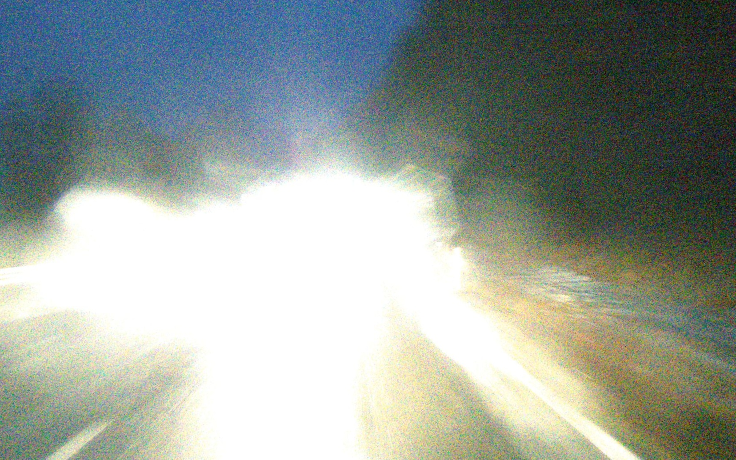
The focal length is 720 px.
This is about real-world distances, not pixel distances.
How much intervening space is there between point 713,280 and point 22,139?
184ft

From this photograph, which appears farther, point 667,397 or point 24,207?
point 24,207

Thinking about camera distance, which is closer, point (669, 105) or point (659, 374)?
point (659, 374)

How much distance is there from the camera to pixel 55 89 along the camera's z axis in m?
57.2

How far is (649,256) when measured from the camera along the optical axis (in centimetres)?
1706

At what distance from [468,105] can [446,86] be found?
1.67 metres

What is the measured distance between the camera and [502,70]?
76.5 ft

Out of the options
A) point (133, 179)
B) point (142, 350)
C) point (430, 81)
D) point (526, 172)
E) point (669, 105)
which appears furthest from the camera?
point (133, 179)

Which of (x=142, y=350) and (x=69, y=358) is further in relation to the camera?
(x=142, y=350)

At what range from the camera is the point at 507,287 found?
15.9 metres

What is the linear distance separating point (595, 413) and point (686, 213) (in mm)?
13522

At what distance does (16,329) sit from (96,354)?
10.2 ft

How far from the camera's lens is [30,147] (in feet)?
185

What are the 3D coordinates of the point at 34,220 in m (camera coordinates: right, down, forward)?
(-25.02, -0.66, 53.51)

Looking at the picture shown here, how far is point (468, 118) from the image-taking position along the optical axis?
33.6 metres

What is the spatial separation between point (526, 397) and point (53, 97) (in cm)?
5729

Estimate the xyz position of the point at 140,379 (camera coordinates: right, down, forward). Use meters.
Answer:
(-2.28, 1.43, 7.17)

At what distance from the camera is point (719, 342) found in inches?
329

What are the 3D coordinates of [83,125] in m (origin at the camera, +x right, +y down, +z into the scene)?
(-22.02, -7.75, 55.25)

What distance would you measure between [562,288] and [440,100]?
21.7 metres

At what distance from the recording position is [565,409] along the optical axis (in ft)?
20.9

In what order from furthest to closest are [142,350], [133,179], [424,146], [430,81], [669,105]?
[133,179], [424,146], [430,81], [669,105], [142,350]

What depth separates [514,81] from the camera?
23.8 m
